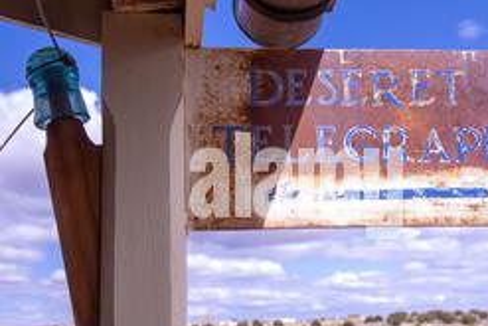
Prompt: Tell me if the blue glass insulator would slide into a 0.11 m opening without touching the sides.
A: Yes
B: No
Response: A

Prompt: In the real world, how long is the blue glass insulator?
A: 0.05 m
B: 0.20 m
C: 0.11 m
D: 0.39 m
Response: C

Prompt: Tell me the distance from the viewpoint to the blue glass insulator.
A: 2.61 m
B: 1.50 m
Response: B

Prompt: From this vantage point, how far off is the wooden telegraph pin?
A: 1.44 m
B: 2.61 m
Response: A

